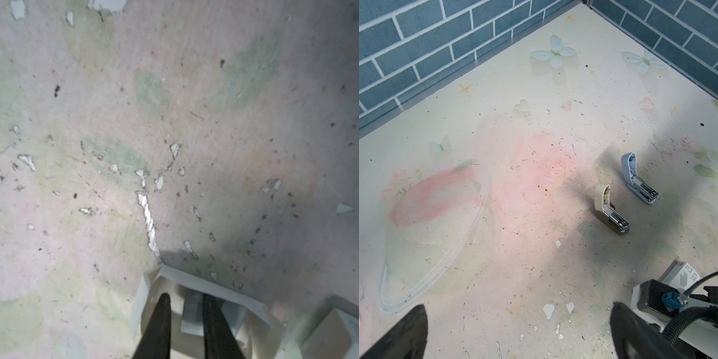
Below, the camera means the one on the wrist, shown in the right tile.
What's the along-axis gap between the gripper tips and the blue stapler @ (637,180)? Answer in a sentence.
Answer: In the gripper's forward direction, the gap from the tips to the blue stapler @ (637,180) measures 297 millimeters.
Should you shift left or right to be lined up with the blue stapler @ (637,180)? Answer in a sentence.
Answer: To center on the blue stapler @ (637,180), the arm must translate right.
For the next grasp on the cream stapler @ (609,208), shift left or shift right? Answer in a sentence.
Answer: To reach the cream stapler @ (609,208), the hand has to go right.
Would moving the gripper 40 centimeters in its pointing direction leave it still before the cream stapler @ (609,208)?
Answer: No.
